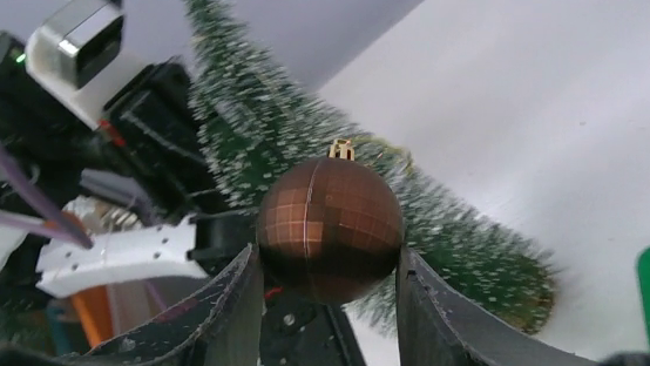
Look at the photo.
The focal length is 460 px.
Prompt: Looking at the picture, what's the actual width of the copper ball at <330, 229>?
A: 3.3 in
B: 1.7 in
Response: B

Prompt: I'd like to know which is nearer the camera: the tree at <263, 126> or the copper ball at <330, 229>.
A: the copper ball
B: the tree
Response: A

